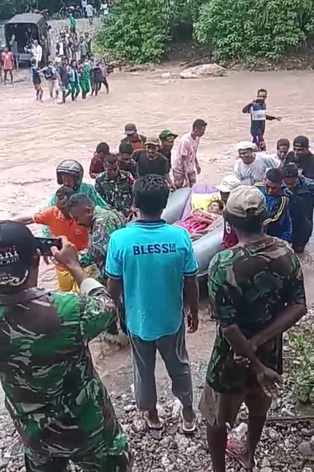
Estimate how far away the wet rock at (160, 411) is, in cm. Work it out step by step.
Endpoints: (157, 402), (160, 417)
Physical size: about 10.0 cm
Size in the image = sqrt((160 - 157)^2 + (417 - 402)^2) = 15 px
Focal length: about 640 px
Distance = focal length * physical size / size in the image = 640 * 10.0 / 15 = 426.7 cm
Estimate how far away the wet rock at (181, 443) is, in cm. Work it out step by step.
Endpoints: (182, 434), (182, 451)
Physical size: about 10.1 cm
Size in the image = 451 - 434 = 17 px
Distance = focal length * physical size / size in the image = 640 * 10.1 / 17 = 380.2 cm
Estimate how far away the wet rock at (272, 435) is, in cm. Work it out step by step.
Endpoints: (265, 434), (278, 434)
Physical size: about 7.7 cm
Size in the image = 278 - 265 = 13 px
Distance = focal length * physical size / size in the image = 640 * 7.7 / 13 = 379.1 cm
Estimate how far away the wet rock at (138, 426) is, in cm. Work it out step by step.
Endpoints: (136, 417), (136, 433)
Physical size: about 9.9 cm
Size in the image = 433 - 417 = 16 px
Distance = focal length * physical size / size in the image = 640 * 9.9 / 16 = 396.0 cm
